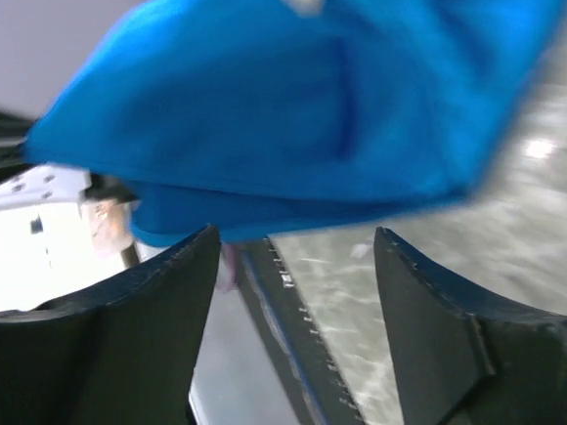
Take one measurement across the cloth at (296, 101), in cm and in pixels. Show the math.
Actual size ≈ 22.3 cm
Edges: (57, 101), (518, 101)
Size in pixels = 518 − 57 = 461 px
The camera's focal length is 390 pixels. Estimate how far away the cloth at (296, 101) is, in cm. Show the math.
Depth = focal length × actual size / size in pixels = 390 × 22.3 / 461 = 18.9 cm
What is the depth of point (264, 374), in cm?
49.6
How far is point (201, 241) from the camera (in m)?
0.127
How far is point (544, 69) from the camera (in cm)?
19.3
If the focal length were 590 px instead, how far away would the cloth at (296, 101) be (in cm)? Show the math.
Depth = focal length × actual size / size in pixels = 590 × 22.3 / 461 = 28.5 cm
